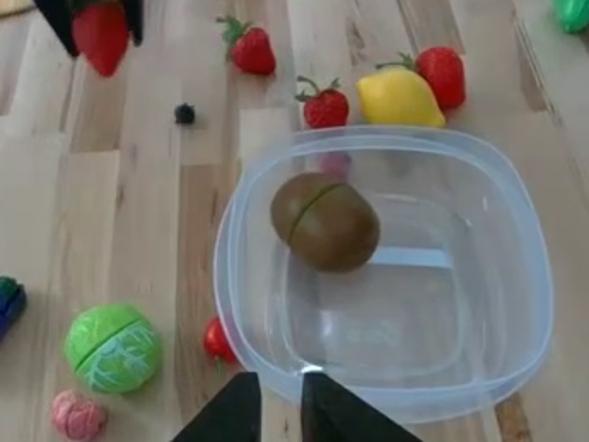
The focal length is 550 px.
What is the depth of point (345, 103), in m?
0.377
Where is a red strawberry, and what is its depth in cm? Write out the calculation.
Pixel: (248, 38)
Edges: (229, 51), (268, 39)
Span in pixels = sqrt((268 - 229)**2 + (51 - 39)**2) = 41 px
Actual span ~ 3.1 cm
Distance = focal length * actual span / span in pixels = 550 * 3.1 / 41 = 41.6 cm
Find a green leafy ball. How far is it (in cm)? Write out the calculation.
Pixel: (111, 342)
Edges: (87, 311), (138, 387)
Span in pixels = sqrt((138 - 87)**2 + (387 - 311)**2) = 92 px
Actual span ~ 4.9 cm
Distance = focal length * actual span / span in pixels = 550 * 4.9 / 92 = 29.3 cm
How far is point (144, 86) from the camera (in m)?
0.421
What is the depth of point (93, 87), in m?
0.424
